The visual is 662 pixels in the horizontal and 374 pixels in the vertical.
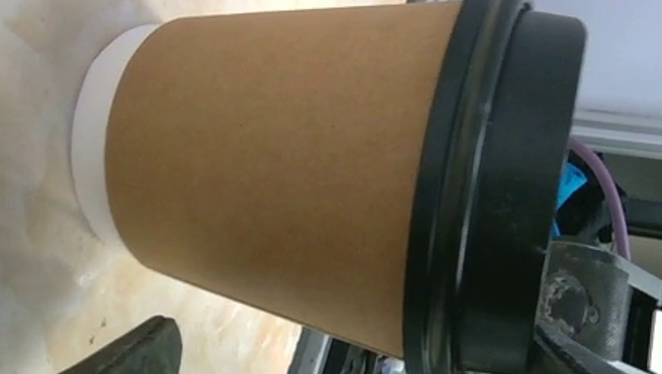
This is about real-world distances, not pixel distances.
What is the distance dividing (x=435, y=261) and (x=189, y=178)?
0.053 metres

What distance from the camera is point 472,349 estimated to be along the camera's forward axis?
0.117 m

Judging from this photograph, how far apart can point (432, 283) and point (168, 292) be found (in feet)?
0.353

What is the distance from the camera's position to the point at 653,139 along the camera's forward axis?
663 millimetres

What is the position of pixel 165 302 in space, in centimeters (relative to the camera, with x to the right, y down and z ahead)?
(-4.9, 3.5, 19.2)

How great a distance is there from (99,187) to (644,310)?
28.0 centimetres

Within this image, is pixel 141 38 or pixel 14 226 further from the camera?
pixel 141 38

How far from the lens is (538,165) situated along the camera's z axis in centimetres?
10.5

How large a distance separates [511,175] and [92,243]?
4.10 inches

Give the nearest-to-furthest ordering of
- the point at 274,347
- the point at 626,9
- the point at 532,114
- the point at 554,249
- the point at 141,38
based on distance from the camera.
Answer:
the point at 532,114, the point at 141,38, the point at 274,347, the point at 554,249, the point at 626,9

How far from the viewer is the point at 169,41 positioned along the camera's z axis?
14.7 centimetres

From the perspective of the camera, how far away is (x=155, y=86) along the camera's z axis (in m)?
0.139

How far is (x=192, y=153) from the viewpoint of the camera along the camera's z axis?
0.130 meters

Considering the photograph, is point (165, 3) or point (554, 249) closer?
point (165, 3)

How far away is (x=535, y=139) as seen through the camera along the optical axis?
0.106 meters

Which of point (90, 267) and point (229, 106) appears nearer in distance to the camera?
point (229, 106)

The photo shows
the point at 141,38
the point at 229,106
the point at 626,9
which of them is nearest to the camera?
the point at 229,106

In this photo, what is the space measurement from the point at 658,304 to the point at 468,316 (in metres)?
0.261

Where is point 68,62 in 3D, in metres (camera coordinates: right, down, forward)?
(-0.057, -0.027, 0.145)

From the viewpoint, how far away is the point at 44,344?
147 mm

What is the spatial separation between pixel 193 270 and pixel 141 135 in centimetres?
3.1

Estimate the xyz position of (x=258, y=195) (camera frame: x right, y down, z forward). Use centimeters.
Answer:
(-1.4, 0.2, 12.2)

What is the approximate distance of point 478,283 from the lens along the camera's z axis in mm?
108
